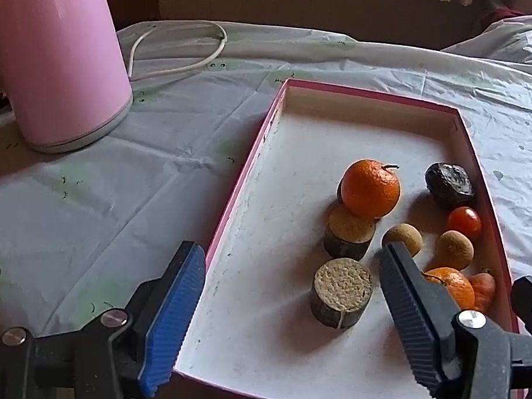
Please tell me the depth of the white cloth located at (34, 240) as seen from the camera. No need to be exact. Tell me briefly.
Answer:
About 9 inches from the camera.
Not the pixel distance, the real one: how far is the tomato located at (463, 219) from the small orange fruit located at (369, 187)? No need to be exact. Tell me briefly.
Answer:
Roughly 3 inches.
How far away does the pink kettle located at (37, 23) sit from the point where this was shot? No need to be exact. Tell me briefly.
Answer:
That's 10 inches.
